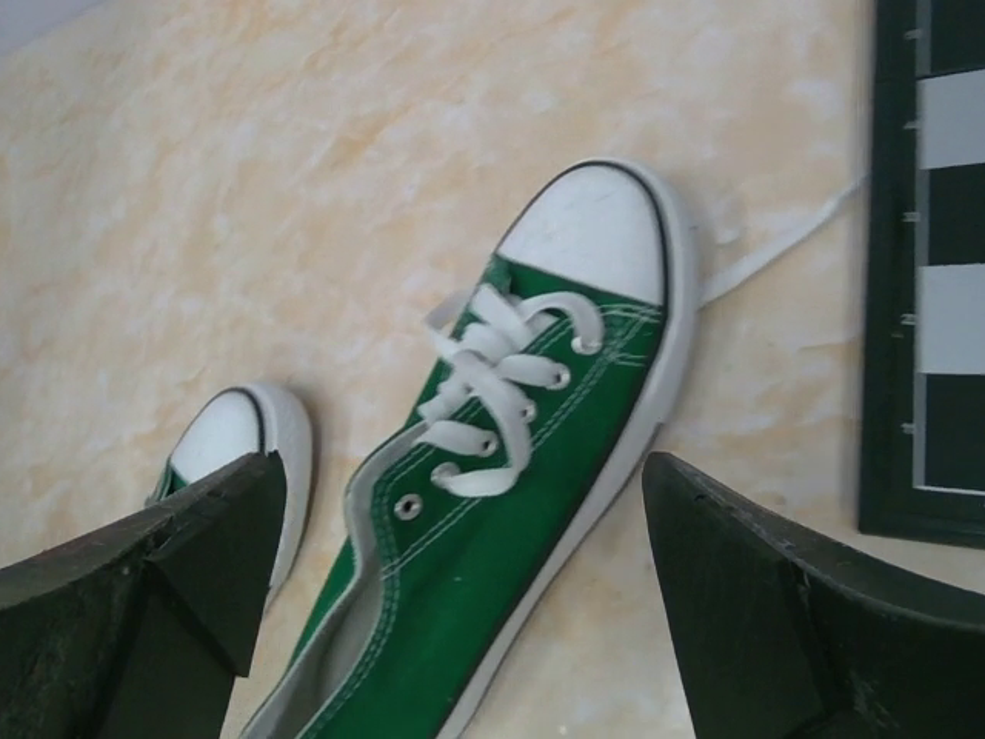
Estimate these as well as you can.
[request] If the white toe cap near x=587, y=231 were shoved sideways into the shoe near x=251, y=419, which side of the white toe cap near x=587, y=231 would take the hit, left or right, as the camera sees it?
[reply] left
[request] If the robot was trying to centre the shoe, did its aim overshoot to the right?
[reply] yes
